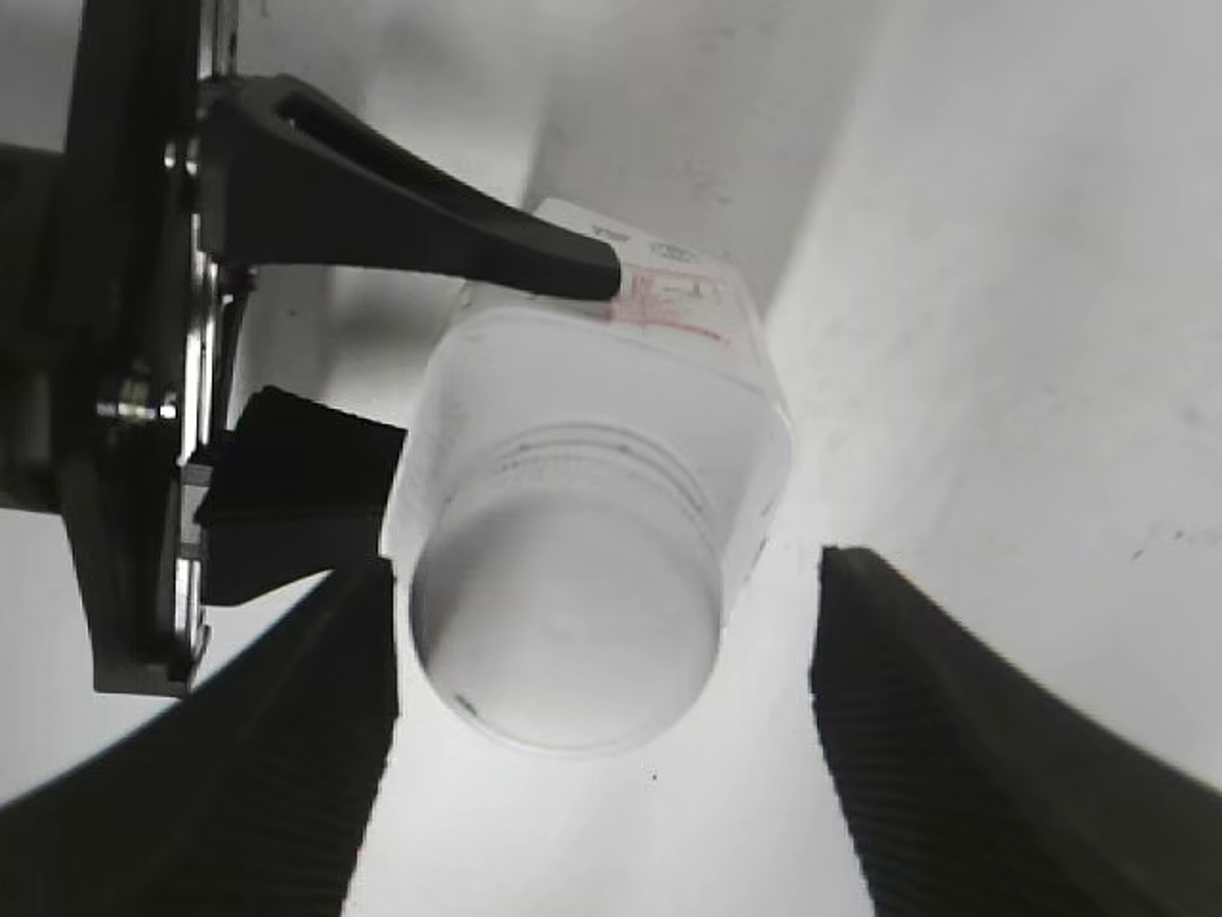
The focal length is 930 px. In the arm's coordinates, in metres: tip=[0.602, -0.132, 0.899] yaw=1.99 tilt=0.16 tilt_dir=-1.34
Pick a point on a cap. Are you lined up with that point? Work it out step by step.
Cap: pixel (568, 633)
Going straight down, the gripper lands at: (606, 620)
Error right in the picture ≈ -0.004 m
Error up in the picture ≈ 0.001 m
Picture right, in the arm's axes = (cos(yaw), sin(yaw)) = (cos(1.99), sin(1.99)) = (-0.407, 0.913)
Picture up, in the arm's axes = (-sin(yaw), cos(yaw)) = (-0.913, -0.407)
Move = error right × picture right + error up × picture up = -0.004 × (-0.407, 0.913) + 0.001 × (-0.913, -0.407) = (0.001, -0.004) m
Target = tip + move = (0.602, -0.132) + (0.001, -0.004) = (0.603, -0.136) m
Distance to move = √(0.001² + (-0.004)²) = 0.004 m
Lined up (within 0.02 m)? 0.004 < 0.02, so yes
